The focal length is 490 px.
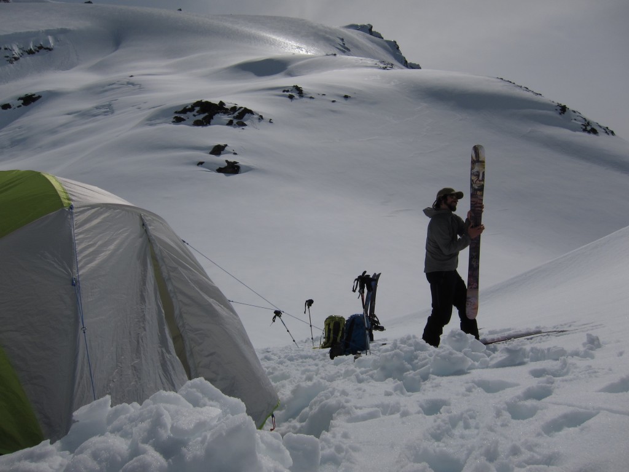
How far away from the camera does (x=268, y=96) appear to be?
36.9 m

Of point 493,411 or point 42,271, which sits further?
point 42,271

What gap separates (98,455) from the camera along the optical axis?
80.9 inches

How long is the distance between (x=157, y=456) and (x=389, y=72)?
49.8 m

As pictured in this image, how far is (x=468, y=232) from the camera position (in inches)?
177

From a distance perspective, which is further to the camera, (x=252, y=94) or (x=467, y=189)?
(x=252, y=94)

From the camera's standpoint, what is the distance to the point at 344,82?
43.3 metres

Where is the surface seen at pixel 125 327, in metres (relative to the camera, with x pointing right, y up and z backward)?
(-1.29, -0.62, -3.32)

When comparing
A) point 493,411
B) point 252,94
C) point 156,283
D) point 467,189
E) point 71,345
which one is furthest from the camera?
point 252,94

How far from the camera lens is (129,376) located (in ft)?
10.4

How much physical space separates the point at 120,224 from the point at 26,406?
1394mm

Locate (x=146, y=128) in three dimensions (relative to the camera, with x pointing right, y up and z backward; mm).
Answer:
(-9958, 6390, -28953)

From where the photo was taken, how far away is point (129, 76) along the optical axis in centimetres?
5388

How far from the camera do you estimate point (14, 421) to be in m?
2.82

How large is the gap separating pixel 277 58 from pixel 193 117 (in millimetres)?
34248

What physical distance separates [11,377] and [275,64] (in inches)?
2351

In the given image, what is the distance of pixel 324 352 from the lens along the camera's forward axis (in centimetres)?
568

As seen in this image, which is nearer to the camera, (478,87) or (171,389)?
(171,389)

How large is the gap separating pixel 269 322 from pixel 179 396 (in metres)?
6.57

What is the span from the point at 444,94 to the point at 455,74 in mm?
10601

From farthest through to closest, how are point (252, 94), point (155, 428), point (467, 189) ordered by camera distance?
point (252, 94) → point (467, 189) → point (155, 428)

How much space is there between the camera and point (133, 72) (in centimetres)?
5947

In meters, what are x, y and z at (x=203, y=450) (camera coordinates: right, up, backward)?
(-0.47, -0.90, -2.06)
